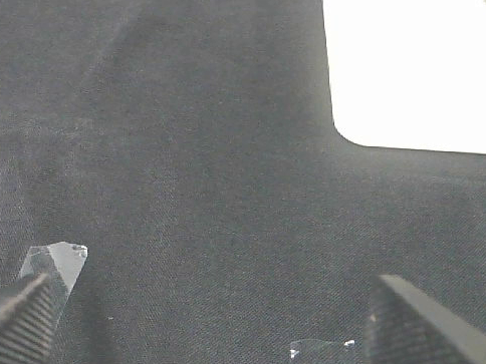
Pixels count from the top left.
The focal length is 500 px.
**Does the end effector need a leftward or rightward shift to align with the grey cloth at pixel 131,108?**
left

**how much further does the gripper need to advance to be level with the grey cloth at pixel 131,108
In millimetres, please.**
419

